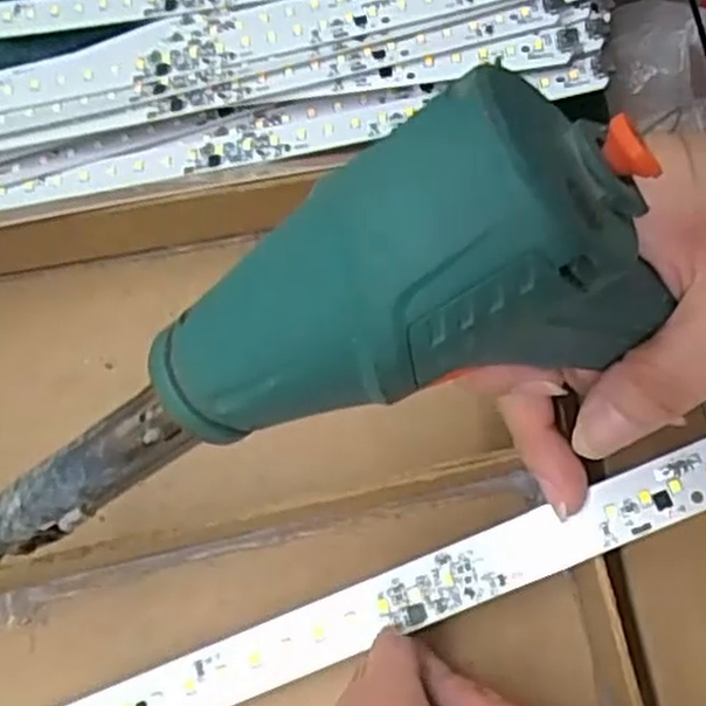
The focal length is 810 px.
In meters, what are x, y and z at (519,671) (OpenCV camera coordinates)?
(0.051, 0.095, 0.248)

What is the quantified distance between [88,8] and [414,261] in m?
0.266

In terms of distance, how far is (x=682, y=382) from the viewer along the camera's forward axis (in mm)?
192

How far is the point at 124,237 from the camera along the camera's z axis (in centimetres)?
30.4

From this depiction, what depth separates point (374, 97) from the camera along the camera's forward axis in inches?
11.57

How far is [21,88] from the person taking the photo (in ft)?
1.035

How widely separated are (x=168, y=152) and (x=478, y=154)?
0.206 meters

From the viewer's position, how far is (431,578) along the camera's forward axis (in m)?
0.237

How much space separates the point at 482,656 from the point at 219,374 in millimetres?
145

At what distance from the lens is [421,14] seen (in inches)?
11.44

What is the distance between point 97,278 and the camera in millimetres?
305

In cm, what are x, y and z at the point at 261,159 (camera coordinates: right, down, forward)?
(-3.2, -7.0, 29.2)

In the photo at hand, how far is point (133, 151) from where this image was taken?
308 millimetres

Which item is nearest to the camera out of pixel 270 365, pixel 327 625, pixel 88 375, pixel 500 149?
pixel 500 149

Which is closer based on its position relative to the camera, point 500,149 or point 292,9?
point 500,149

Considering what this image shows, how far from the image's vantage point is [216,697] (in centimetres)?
24.7

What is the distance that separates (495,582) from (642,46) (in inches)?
20.81

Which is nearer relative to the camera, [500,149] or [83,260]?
[500,149]

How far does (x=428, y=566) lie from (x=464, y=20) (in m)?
0.191

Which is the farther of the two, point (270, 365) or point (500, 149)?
point (270, 365)

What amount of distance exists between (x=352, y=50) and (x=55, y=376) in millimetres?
156

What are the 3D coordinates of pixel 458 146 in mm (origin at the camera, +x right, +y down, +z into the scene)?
(17, -32, 123)

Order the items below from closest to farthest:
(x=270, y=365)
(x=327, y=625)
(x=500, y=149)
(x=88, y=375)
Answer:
1. (x=500, y=149)
2. (x=270, y=365)
3. (x=327, y=625)
4. (x=88, y=375)
